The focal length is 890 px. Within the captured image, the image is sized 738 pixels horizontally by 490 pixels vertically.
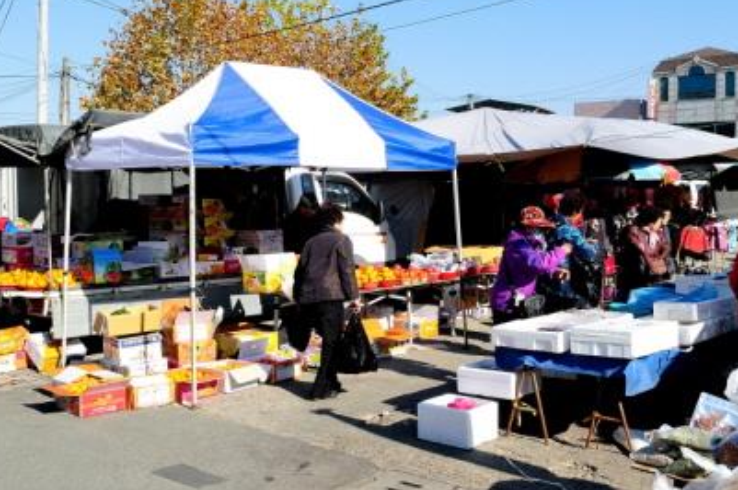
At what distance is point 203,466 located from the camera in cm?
672

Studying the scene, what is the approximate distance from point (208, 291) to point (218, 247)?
1.11 metres

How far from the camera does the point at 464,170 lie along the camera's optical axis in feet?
57.6

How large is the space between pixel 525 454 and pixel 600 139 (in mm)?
7463

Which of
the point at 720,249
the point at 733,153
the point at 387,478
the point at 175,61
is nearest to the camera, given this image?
the point at 387,478

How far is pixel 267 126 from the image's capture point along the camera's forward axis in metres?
9.29

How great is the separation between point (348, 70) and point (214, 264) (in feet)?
76.9

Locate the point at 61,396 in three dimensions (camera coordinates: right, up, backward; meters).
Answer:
(-2.82, -1.39, -8.52)

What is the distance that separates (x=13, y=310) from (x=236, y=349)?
334cm

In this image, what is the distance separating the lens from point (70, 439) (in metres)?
7.53

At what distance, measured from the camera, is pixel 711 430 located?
3.94 meters

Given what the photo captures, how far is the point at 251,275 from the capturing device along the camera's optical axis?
10120mm

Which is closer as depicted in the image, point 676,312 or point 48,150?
point 676,312

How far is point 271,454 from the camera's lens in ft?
23.0

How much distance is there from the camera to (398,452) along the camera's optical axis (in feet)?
22.8

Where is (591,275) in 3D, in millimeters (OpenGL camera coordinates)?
(2077, -285, -8171)

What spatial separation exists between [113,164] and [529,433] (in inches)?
195

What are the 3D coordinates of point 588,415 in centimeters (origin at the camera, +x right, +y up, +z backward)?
(191, -149, -769)

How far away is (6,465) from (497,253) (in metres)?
7.94

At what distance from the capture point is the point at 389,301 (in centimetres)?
1306

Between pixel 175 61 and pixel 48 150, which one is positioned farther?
pixel 175 61

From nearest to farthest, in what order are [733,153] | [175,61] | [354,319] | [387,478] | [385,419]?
[387,478], [385,419], [354,319], [733,153], [175,61]

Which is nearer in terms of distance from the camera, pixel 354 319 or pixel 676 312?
pixel 676 312
